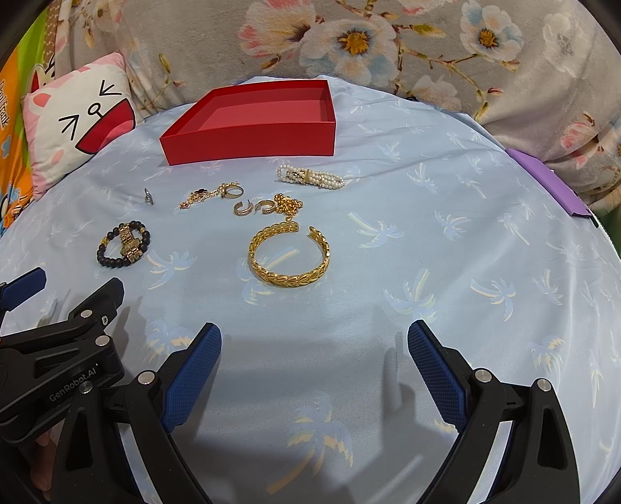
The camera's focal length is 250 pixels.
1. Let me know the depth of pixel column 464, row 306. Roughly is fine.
That's 0.15 m.
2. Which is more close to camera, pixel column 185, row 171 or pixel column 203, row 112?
Should be pixel column 185, row 171.
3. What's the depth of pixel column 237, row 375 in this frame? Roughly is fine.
The depth is 0.12 m.
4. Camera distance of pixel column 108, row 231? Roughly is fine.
0.20 m.
